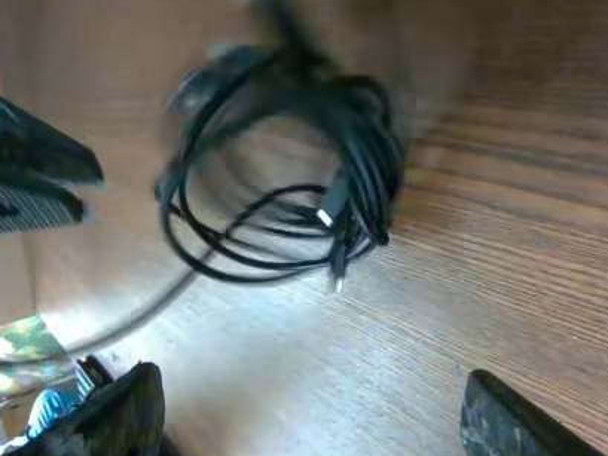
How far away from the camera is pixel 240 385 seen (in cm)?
35.8

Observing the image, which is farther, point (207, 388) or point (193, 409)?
point (193, 409)

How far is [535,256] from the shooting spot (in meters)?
0.17

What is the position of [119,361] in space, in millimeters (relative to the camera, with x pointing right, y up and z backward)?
(-218, -158, -581)

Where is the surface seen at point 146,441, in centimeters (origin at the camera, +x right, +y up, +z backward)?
(-2.8, -3.8, -8.8)

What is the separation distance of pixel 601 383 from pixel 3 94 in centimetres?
97.3

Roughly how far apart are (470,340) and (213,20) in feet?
0.79

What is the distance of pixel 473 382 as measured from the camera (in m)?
0.09

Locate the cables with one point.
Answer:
(277, 171)

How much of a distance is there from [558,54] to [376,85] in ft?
0.25

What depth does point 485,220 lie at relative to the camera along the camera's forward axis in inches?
7.12

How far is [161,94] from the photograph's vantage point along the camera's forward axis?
373 mm

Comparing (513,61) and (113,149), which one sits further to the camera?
(113,149)

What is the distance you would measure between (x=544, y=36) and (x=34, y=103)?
712 mm

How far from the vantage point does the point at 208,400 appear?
1.328 feet

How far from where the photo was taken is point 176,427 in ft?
1.56

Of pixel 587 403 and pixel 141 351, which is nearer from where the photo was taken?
pixel 587 403

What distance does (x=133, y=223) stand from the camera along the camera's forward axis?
0.47 meters
